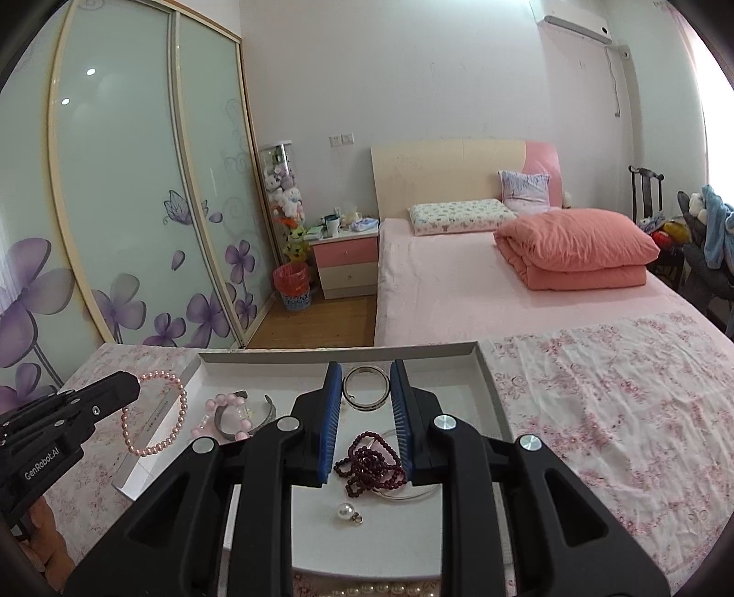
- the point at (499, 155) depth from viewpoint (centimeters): 175
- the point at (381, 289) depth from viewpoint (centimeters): 119
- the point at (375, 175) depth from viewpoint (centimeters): 192
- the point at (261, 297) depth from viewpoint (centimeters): 199
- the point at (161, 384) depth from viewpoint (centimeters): 31
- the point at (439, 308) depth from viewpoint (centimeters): 97
